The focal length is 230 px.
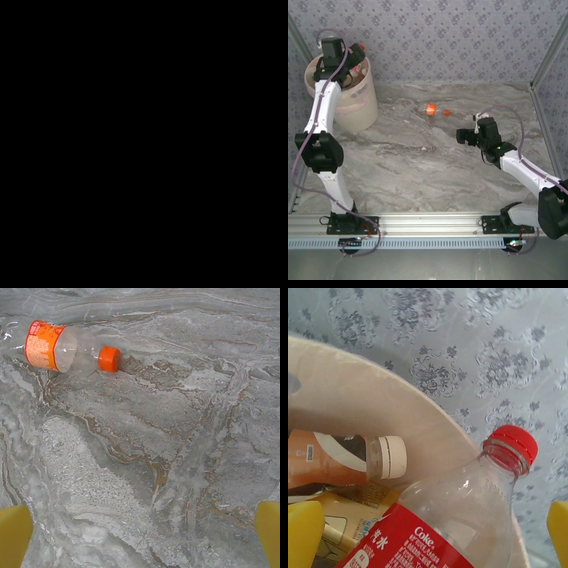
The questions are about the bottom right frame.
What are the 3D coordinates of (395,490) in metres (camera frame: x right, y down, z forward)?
(-0.029, 0.055, 0.201)

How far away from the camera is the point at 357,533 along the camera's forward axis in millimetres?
162

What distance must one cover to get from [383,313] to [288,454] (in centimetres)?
18.0

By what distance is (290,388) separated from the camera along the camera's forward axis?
17.0 cm

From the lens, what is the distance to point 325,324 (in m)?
0.28

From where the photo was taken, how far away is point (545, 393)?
0.25 meters

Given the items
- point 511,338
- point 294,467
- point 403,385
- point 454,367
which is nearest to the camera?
point 294,467

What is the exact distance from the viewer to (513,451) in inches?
5.10

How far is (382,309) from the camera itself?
0.24 metres

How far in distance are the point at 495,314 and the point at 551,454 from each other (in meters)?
0.20

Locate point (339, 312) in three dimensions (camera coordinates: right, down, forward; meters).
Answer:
(-0.102, -0.133, 0.264)

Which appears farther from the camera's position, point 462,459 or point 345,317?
point 345,317

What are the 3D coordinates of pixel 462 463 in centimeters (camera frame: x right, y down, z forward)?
(2.4, 2.5, 15.9)

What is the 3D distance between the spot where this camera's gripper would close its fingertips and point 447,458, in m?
0.08

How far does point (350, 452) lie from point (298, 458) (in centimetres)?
3.2

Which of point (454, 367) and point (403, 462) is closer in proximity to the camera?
point (403, 462)

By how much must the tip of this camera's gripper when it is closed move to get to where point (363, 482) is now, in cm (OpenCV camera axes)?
(-4.9, 0.4, 7.3)

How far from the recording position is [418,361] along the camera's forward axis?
276 millimetres

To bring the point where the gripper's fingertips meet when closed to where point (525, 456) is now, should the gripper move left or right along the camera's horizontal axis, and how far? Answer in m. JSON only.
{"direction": "right", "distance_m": 0.053}

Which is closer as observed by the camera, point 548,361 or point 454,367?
point 548,361

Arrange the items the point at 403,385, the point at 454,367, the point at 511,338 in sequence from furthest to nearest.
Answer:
the point at 454,367 → the point at 511,338 → the point at 403,385

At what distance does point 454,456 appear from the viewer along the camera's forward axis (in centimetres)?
16.2

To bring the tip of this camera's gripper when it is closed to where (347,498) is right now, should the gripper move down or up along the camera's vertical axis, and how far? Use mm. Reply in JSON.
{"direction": "down", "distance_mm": 19}

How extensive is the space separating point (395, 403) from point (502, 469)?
0.09 m

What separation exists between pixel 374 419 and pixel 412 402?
4.0 centimetres

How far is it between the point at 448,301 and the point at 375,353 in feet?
0.37

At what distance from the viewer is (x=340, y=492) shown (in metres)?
0.18
